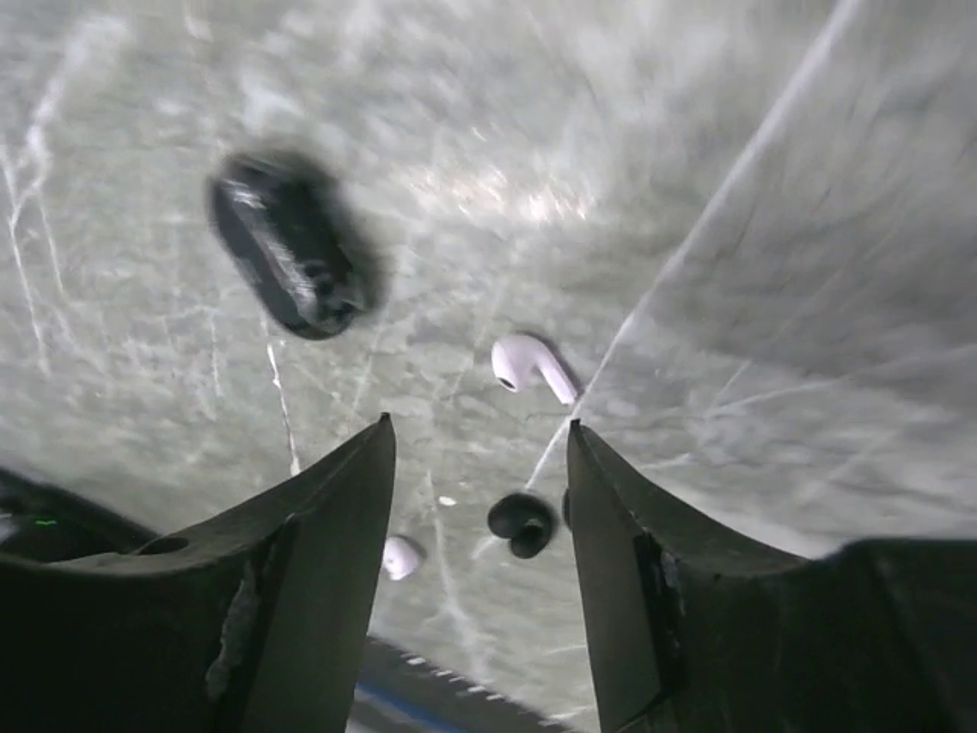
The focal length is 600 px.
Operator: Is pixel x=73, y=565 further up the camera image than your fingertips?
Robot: No.
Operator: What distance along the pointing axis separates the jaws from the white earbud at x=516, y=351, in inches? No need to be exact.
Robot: ~2 inches.
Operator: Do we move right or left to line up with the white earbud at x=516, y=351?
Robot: Right.
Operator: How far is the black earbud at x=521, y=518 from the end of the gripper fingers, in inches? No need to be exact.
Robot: ~4 inches.
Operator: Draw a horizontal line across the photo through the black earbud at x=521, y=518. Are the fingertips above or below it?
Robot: Above.
